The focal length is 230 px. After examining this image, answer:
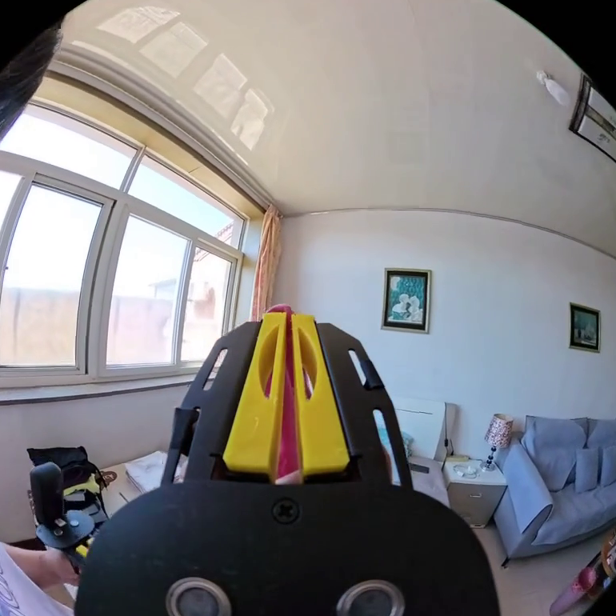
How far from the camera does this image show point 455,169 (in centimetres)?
161.4

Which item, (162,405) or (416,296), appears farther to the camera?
(416,296)

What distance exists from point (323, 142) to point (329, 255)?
4.094 feet

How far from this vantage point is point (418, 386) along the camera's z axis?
2006mm

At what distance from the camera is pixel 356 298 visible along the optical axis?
7.938 ft

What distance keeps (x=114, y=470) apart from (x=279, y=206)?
10.382 ft

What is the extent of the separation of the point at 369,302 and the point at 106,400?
246.8 centimetres

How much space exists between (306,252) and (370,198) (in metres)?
0.985

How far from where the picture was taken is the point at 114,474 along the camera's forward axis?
0.837 meters

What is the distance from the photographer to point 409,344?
2130 mm

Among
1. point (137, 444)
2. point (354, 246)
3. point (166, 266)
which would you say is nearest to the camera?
point (137, 444)

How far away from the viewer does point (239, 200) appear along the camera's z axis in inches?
94.88

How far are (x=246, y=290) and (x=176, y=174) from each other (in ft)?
4.959

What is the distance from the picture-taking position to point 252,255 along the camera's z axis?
8.938 ft

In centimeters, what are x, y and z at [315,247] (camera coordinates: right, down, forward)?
(9.6, -73.3, 271.9)

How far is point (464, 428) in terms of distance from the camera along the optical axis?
5.696 feet

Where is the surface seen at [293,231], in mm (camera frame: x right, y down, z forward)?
(-182, -996, 2878)

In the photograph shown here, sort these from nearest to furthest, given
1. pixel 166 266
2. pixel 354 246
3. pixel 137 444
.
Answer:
pixel 137 444, pixel 166 266, pixel 354 246

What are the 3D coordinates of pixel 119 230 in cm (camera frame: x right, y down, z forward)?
(-142.0, -65.9, 132.8)

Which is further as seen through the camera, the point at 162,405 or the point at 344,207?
the point at 344,207

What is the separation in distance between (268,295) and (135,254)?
4.891 feet

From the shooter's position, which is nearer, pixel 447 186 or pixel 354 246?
pixel 447 186

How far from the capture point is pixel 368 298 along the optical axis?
2.370m
